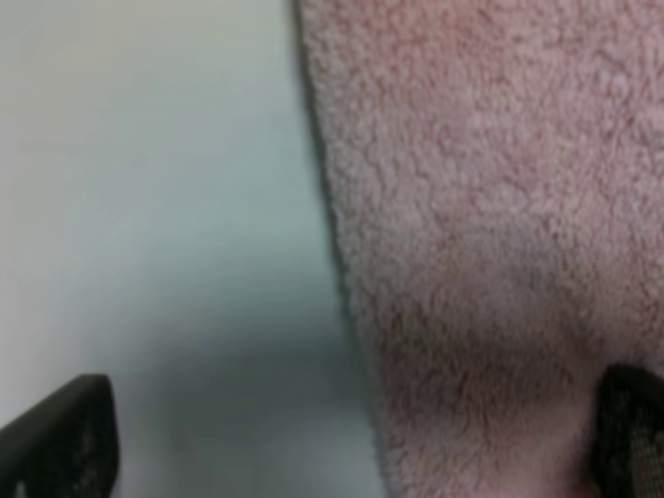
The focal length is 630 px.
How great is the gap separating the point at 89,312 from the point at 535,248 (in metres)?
0.074

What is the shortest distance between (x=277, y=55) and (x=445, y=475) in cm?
7.8

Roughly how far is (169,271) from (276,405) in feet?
0.105

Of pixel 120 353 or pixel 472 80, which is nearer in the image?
pixel 472 80

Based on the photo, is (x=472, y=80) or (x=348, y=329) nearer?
(x=472, y=80)

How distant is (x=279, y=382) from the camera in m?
0.114

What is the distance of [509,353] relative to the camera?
10.5 centimetres

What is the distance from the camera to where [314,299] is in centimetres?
10.8

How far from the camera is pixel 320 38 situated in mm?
89

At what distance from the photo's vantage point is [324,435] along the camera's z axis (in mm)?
119

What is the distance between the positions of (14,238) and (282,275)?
0.043 meters

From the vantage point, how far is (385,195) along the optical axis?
95 mm

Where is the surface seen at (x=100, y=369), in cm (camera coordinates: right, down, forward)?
(-4.1, 2.1, 11.2)

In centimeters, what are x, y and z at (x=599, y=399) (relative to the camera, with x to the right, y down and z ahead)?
(4.4, 2.5, 10.7)

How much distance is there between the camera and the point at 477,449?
4.41 inches

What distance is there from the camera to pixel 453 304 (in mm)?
101

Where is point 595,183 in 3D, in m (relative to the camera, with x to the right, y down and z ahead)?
(0.038, -0.010, 0.094)

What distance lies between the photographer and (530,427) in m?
0.110
